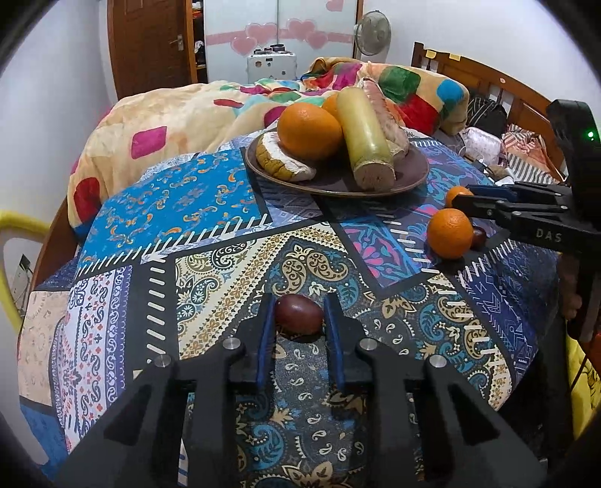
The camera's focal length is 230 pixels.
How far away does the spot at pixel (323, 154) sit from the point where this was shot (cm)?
18.9 centimeters.
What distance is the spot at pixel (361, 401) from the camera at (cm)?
8.8 centimeters.
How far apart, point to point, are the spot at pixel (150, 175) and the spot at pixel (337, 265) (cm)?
38.1 centimeters.
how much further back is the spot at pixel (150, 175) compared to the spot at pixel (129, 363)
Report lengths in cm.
25.0 centimeters.
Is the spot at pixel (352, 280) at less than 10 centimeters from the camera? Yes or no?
No.
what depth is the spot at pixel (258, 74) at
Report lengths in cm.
130.1 centimeters.
